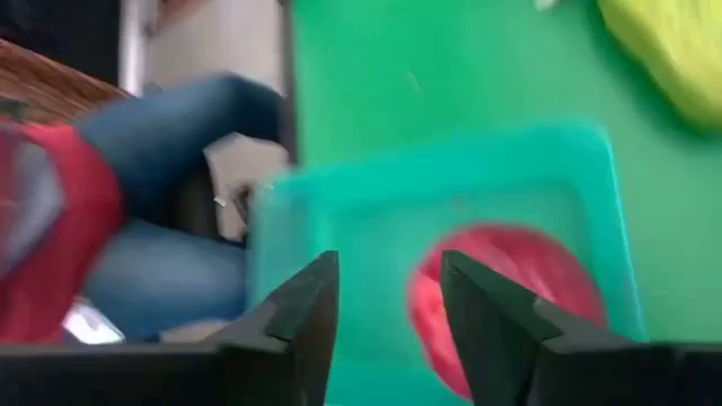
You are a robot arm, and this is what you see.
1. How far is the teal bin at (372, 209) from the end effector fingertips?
~14.9 cm
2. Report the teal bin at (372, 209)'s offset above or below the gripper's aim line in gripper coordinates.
4.0 cm down
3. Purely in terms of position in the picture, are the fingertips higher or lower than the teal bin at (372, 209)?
lower
